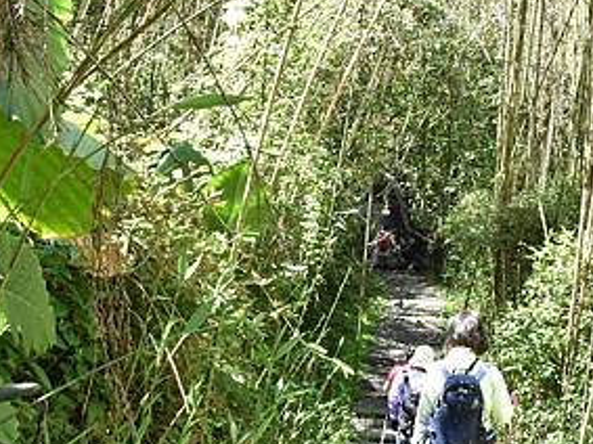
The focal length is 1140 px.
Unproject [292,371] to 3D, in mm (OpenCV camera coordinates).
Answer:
(-10, 399, 3029)

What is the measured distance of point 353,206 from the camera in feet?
21.7

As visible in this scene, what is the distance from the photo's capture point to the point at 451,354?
420 centimetres

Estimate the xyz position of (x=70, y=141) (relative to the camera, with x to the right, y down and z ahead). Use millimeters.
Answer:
(-334, -119, 1733)

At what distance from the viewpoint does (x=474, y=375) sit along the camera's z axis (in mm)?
4082

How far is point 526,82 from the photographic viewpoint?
7962 mm

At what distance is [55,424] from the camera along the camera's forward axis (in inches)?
87.3

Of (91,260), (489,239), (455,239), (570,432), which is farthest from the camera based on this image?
(455,239)

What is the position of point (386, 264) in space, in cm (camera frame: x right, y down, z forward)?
(101, 48, 1269)

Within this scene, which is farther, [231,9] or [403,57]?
[403,57]

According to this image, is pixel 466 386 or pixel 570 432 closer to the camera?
pixel 466 386

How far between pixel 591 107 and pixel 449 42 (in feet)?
18.1

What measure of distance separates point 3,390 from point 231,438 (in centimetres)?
136

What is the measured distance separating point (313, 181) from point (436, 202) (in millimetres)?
7475

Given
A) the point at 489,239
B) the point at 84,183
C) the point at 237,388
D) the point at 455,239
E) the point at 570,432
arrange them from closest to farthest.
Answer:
the point at 84,183
the point at 237,388
the point at 570,432
the point at 489,239
the point at 455,239

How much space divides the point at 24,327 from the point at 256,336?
123 centimetres

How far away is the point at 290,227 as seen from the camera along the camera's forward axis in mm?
4069

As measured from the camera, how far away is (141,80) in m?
3.89

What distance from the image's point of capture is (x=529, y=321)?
6.02m

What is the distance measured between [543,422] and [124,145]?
3.95m

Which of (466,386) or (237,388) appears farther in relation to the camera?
(466,386)

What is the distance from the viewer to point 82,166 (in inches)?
61.4

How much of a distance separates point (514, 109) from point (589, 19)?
1.05 m
